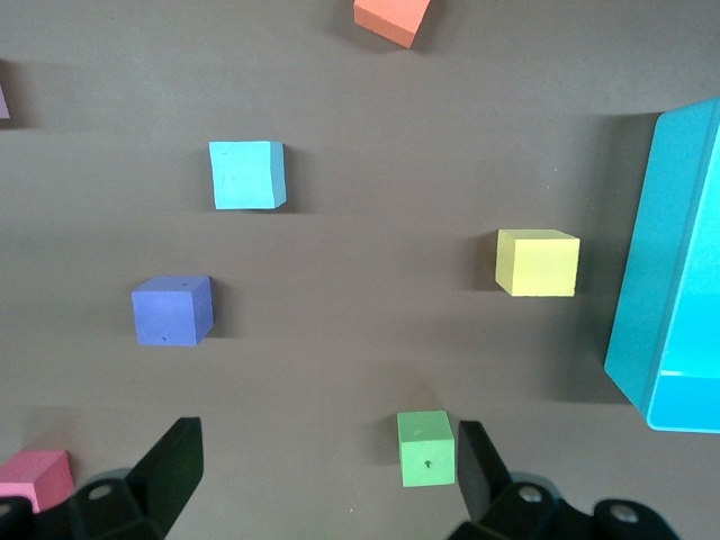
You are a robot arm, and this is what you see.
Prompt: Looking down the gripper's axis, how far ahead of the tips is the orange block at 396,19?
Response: 24.1 cm.

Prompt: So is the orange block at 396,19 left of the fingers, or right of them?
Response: Right.

